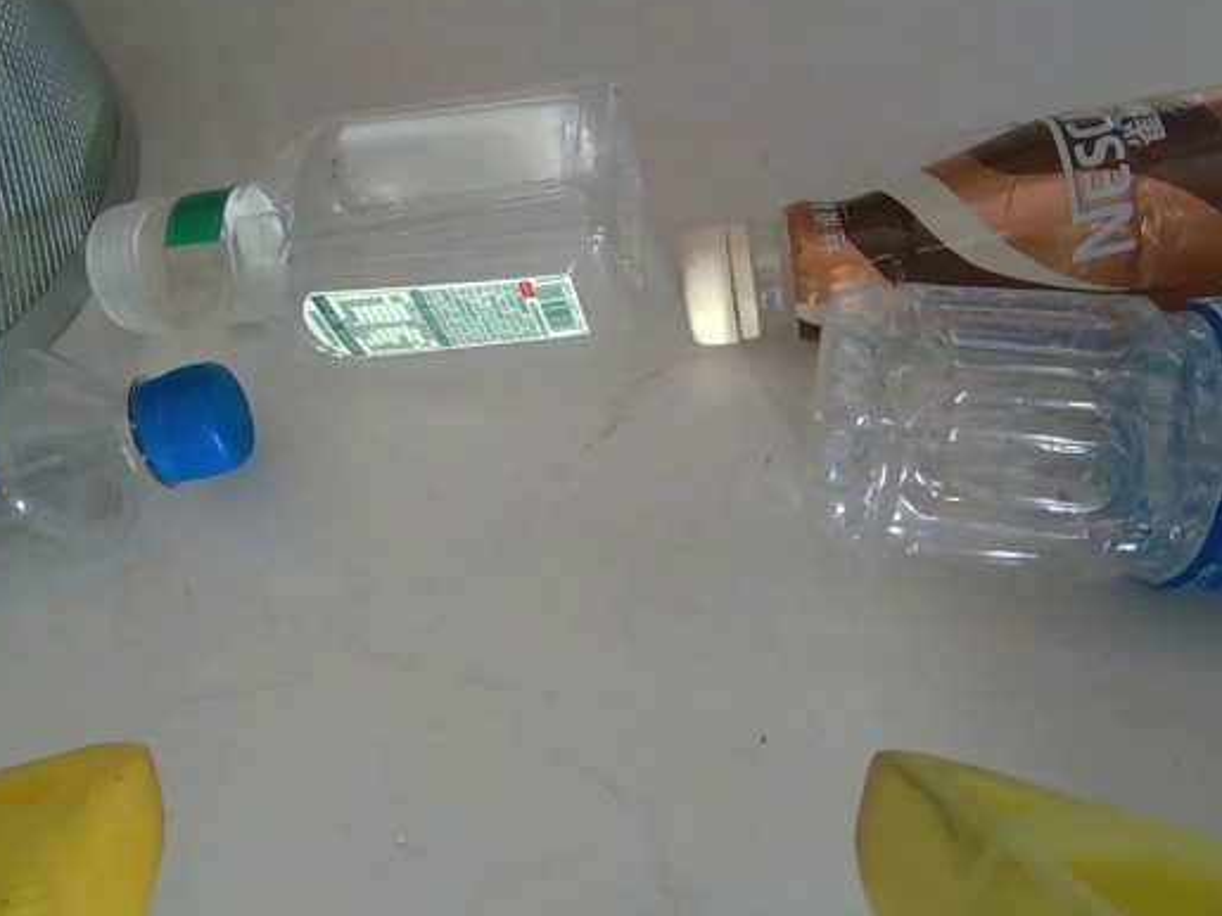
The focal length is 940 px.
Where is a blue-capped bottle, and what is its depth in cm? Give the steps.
Location: (1068, 433)
Opposite edges: (1033, 563), (1045, 292)
Size in the image = sqrt((1045 - 1033)**2 + (563 - 292)**2) = 271 px
Physical size ~ 5.7 cm
Distance = focal length * physical size / size in the image = 940 * 5.7 / 271 = 19.8 cm
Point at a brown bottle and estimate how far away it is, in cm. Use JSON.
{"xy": [1137, 195], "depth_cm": 20.4}
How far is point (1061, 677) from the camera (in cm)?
21.6
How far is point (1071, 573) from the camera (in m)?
0.23
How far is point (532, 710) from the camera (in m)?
0.23
